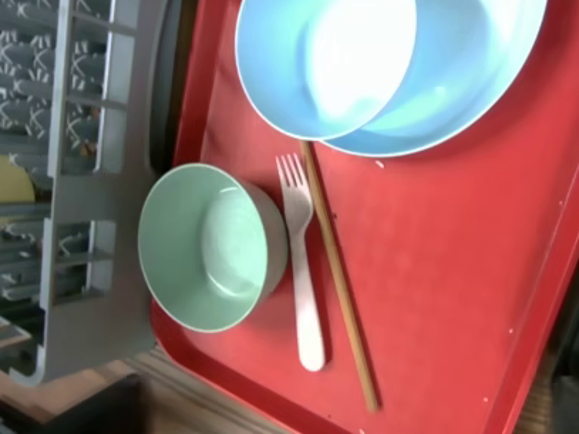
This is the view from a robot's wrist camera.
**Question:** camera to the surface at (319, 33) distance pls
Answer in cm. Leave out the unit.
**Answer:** 31.9

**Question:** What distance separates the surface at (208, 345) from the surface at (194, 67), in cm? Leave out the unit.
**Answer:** 22.7

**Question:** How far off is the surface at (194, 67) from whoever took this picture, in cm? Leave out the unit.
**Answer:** 37.0

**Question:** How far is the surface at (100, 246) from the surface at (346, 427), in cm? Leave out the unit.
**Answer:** 23.1

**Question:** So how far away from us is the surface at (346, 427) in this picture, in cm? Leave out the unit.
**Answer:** 33.7

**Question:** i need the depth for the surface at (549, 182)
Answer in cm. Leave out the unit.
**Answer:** 25.1

